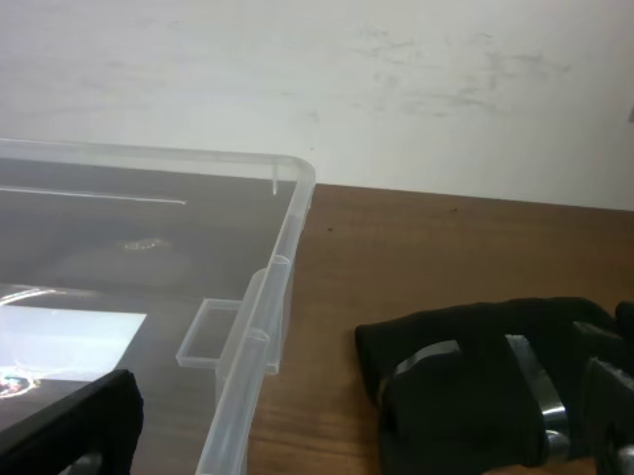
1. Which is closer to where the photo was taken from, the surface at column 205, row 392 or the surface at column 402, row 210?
the surface at column 205, row 392
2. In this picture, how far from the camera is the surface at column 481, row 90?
21.5 in
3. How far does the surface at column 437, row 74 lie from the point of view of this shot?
21.4 in
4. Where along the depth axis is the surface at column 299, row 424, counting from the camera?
11.2 in
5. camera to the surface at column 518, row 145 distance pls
22.5 in
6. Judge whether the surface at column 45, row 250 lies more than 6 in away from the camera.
yes
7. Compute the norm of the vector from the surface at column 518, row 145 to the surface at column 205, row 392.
19.8 in
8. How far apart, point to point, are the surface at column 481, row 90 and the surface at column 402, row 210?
7.4 in
